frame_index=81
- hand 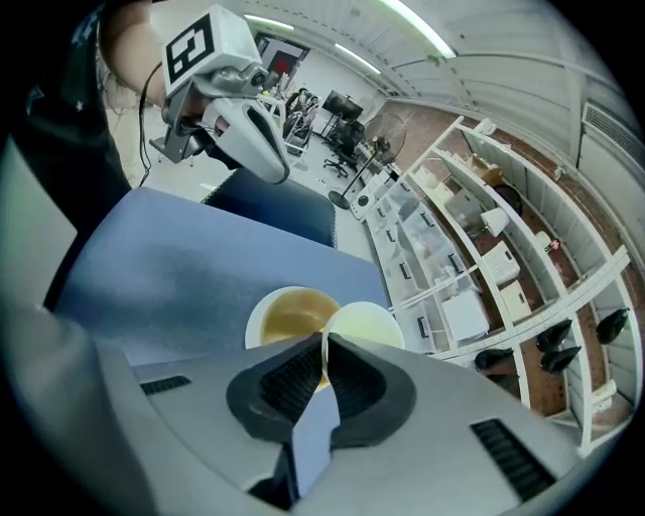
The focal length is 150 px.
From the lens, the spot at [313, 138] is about 155.8 in away.
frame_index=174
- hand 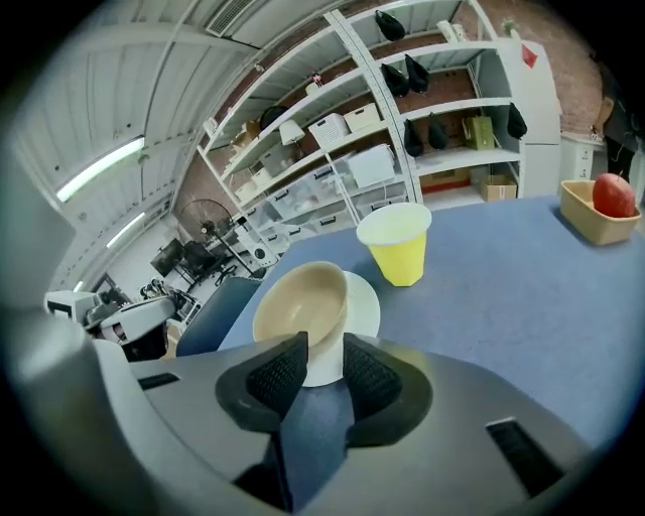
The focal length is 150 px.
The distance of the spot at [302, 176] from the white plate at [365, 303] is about 51.3 in.
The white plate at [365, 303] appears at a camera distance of 6.4 in.
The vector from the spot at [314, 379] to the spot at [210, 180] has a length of 145.5 in.
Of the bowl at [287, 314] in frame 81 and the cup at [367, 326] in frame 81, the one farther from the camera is the bowl.
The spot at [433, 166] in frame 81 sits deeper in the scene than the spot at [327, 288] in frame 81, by 63.6 in.
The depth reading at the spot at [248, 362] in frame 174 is 2.5 in.
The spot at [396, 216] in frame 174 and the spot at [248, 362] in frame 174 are 7.1 in apart.
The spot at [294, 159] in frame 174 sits 53.7 in from the camera.
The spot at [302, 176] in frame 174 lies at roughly 47.3 in from the camera.
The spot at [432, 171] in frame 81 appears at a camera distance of 75.8 in.
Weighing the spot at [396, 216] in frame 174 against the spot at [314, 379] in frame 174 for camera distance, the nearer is the spot at [314, 379] in frame 174.
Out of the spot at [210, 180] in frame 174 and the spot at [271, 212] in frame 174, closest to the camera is the spot at [271, 212] in frame 174.
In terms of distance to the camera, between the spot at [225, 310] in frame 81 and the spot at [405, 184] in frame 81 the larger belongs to the spot at [405, 184] in frame 81.
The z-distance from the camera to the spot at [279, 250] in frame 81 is 10.8 in.
